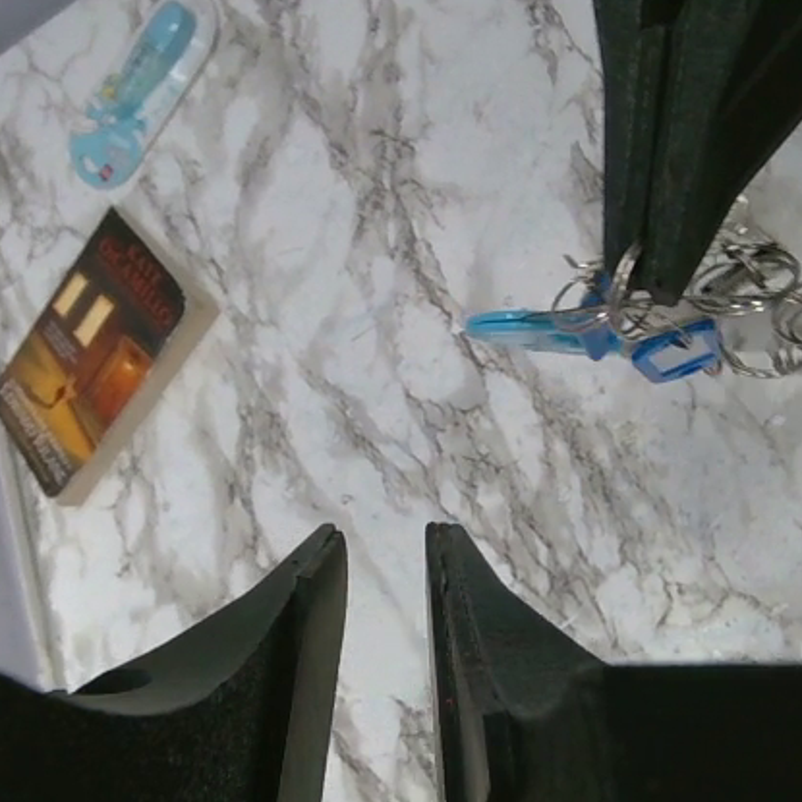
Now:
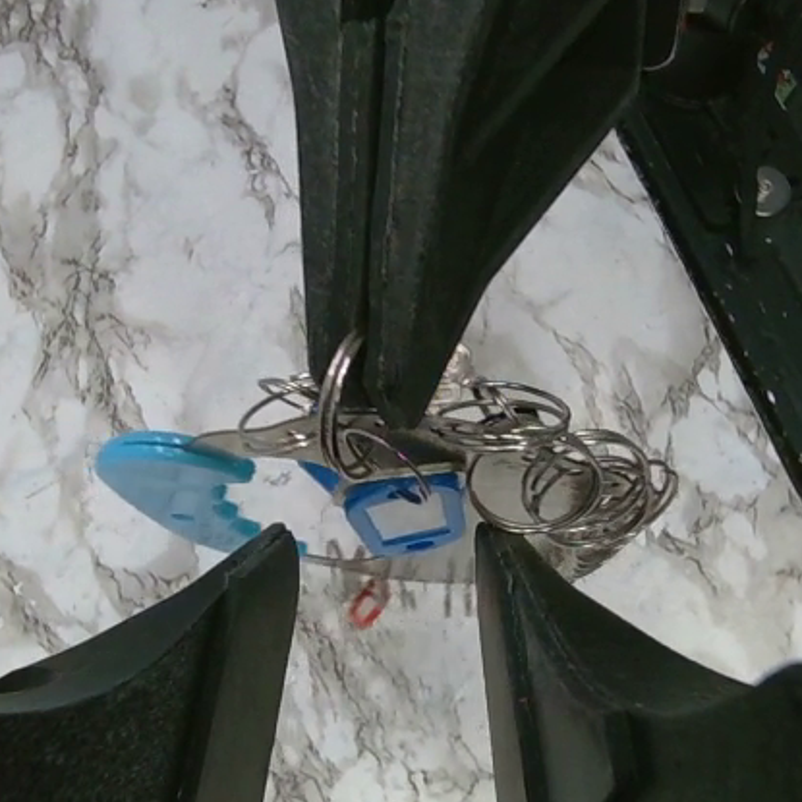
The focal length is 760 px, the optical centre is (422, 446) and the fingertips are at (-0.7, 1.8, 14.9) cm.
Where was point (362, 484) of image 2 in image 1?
[639, 341]
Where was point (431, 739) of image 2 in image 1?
[687, 558]
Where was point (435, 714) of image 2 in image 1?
[692, 537]
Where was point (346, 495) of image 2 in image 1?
[631, 350]
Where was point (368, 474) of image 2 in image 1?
[642, 334]
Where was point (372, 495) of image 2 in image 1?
[650, 347]
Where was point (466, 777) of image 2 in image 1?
[717, 592]
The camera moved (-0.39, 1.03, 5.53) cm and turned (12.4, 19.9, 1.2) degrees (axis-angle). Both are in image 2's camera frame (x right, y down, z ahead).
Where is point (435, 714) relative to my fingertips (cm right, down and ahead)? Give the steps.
In image 1: (692, 537)
Lens distortion: small, but the parallax is too slight for a reliable depth
Depth: about 37.2 cm
Right of the camera = (x - centre x) * depth / focal length = (435 - 422) * 37.2 / 760 = 0.6 cm
Down from the camera = (y - centre y) * depth / focal length = (714 - 446) * 37.2 / 760 = 13.1 cm
Offset = (right, down, depth) - fingertips = (0.6, 13.1, 37.2) - (-0.7, 1.8, 14.9) = (1.3, 11.3, 22.3) cm
Between the fingers? no
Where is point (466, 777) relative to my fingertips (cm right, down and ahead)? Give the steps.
In image 1: (717, 592)
Lens distortion: small, but the parallax is too slight for a reliable depth
Depth: about 36.5 cm
Right of the camera = (x - centre x) * depth / focal length = (466 - 422) * 36.5 / 760 = 2.1 cm
Down from the camera = (y - centre y) * depth / focal length = (777 - 446) * 36.5 / 760 = 15.9 cm
Offset = (right, down, depth) - fingertips = (2.1, 15.9, 36.5) - (-0.7, 1.8, 14.9) = (2.8, 14.1, 21.6) cm
Between the fingers? no
